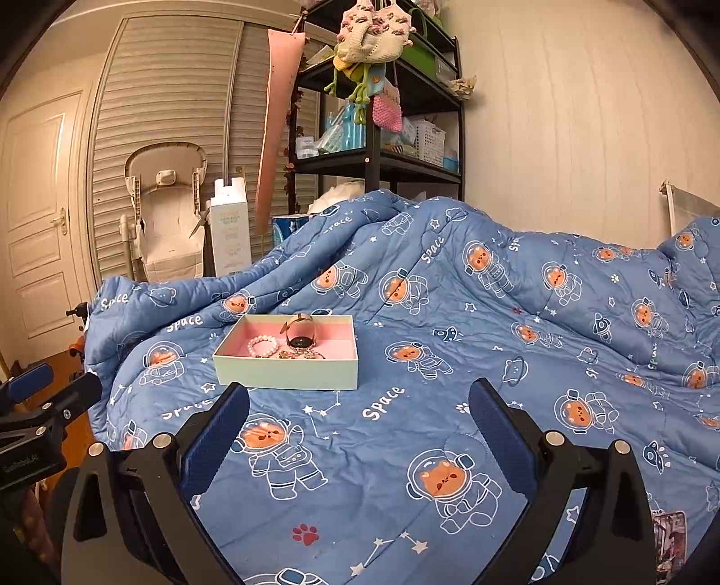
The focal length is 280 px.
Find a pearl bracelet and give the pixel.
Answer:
(263, 346)

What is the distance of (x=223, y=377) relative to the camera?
1.112ft

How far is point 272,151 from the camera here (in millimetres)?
884

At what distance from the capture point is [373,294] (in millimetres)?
562

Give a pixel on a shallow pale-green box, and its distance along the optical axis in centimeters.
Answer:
(288, 371), 34.1 centimeters

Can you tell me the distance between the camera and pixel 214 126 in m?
1.234

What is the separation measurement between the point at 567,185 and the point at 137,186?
2114 millimetres

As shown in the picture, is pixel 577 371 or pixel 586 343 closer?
pixel 577 371

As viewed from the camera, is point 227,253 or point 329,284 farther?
point 227,253

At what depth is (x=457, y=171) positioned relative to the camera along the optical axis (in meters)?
1.322

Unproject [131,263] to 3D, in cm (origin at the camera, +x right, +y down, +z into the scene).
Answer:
(-114.3, -20.1, 102.2)

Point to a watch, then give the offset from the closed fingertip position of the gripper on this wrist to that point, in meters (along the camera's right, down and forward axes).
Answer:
(300, 335), offset (-0.106, 0.020, 0.353)

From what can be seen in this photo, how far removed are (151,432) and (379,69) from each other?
1.032 m

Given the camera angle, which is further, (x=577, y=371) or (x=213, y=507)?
(x=577, y=371)

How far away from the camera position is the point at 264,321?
46.9 centimetres

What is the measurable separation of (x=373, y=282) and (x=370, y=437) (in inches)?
13.50

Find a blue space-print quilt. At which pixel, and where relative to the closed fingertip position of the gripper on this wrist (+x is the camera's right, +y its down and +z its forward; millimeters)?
(450, 360), offset (145, 55, 293)

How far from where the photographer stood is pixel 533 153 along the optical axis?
1.031 meters

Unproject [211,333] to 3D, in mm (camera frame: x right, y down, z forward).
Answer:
(-276, 55, 460)

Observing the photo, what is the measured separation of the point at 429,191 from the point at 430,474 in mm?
1560

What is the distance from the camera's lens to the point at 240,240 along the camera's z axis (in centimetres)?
73.6
